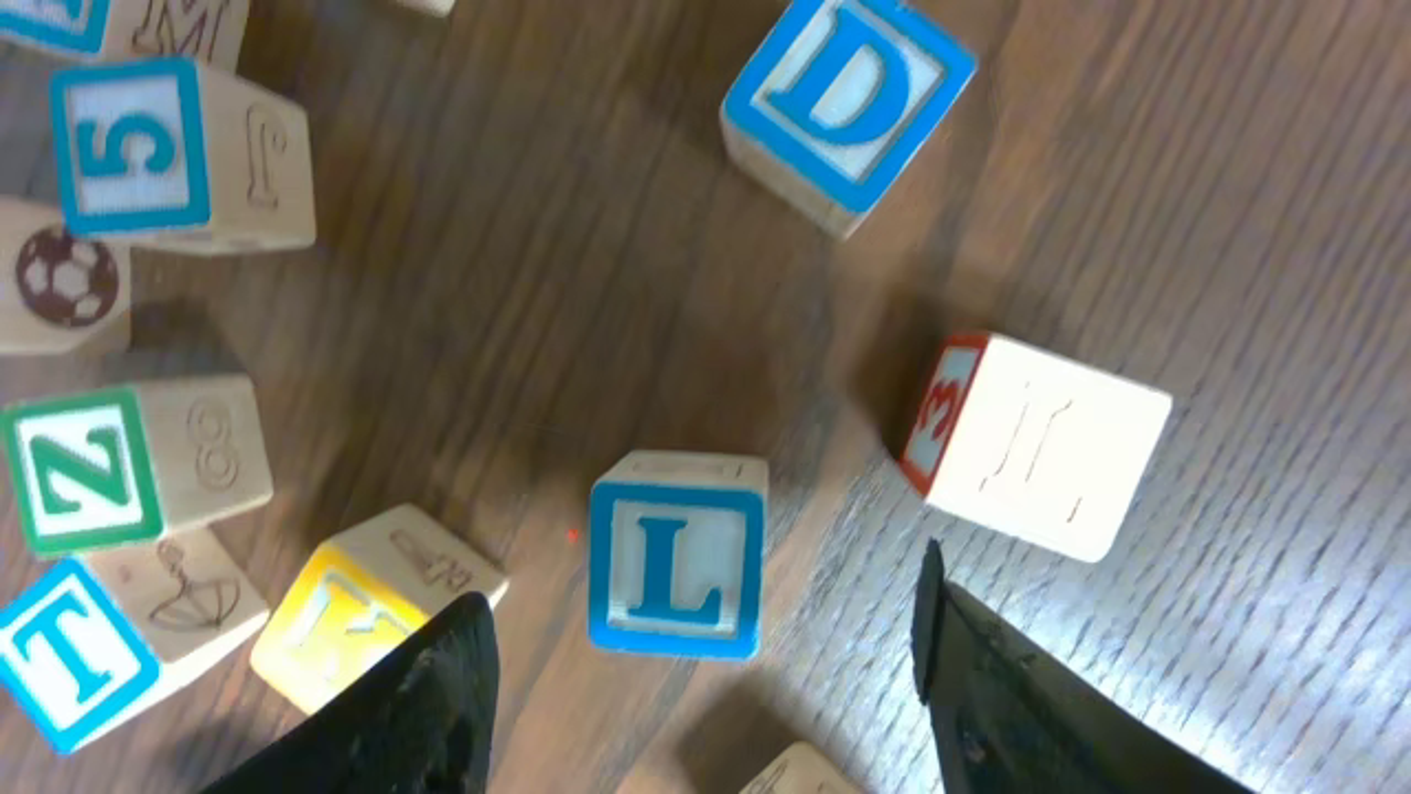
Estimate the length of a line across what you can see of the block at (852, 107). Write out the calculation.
Actual span ≈ 3.0 cm
Opposite edges: (765, 42), (915, 154)
Span in pixels = √((915 - 765)² + (154 - 42)²) = 187 px
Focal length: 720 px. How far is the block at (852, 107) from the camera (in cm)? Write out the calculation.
Depth = focal length · actual span / span in pixels = 720 · 3.0 / 187 = 11.6 cm
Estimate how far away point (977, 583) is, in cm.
14.7
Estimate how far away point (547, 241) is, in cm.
15.3
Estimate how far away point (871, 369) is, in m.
0.147
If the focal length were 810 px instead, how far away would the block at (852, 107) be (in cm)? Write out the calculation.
Depth = focal length · actual span / span in pixels = 810 · 3.0 / 187 = 13.0 cm
